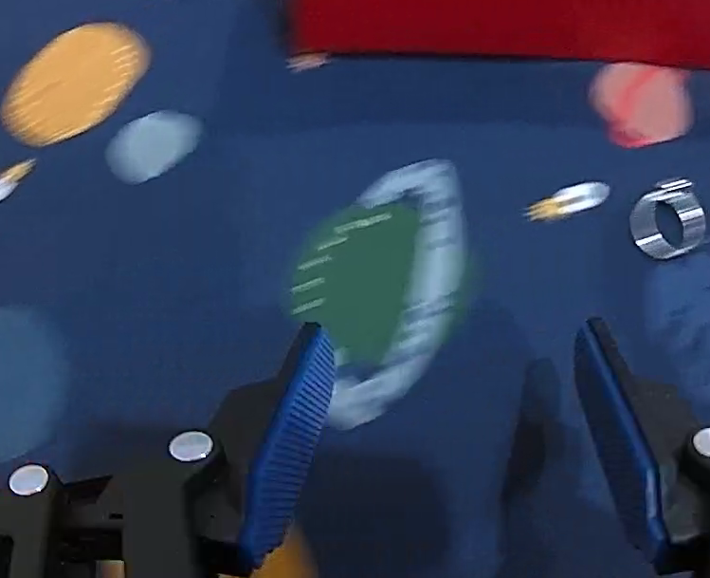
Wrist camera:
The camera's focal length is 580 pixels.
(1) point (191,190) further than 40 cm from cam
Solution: no
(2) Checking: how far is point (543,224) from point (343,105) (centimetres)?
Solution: Looks like 7.2 cm.
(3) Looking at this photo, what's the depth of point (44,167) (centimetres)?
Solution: That's 16.7 cm.
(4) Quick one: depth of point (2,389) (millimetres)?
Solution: The camera is 137 mm from point (2,389).
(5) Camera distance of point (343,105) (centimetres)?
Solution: Close to 17.6 cm.
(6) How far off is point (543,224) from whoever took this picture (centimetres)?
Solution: Somewhere near 15.9 cm.
